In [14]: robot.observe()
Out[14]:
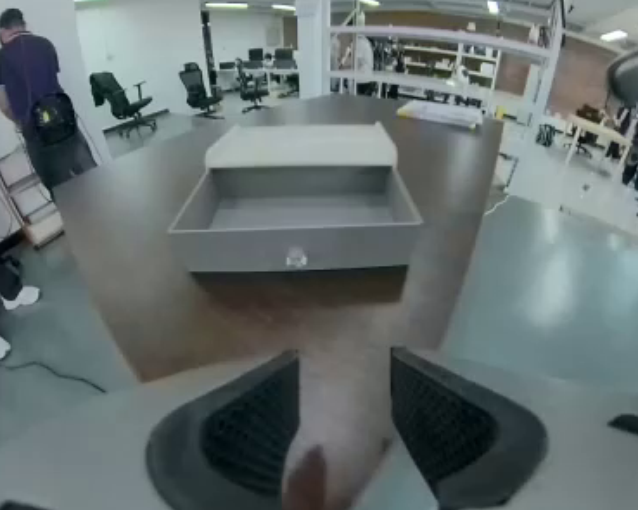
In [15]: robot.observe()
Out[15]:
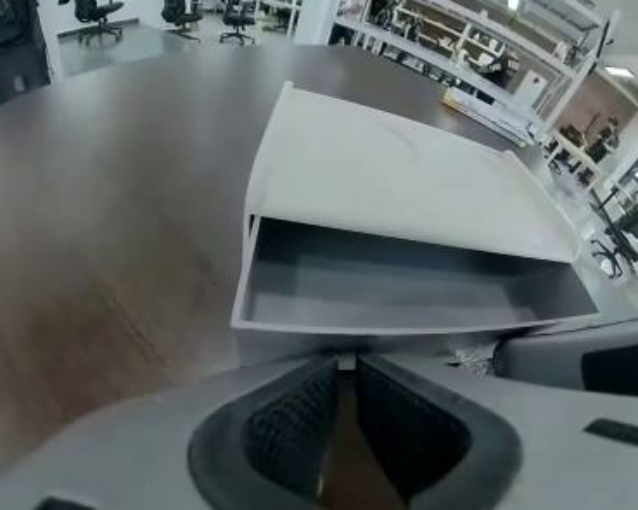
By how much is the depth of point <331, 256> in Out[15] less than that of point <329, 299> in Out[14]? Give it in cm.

7.7 cm

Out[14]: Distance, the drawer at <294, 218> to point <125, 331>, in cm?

~23.5 cm

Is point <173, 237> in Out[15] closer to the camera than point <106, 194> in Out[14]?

yes

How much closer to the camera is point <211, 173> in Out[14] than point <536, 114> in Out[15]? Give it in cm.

115.1 cm

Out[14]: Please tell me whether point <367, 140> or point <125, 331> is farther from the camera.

point <367, 140>

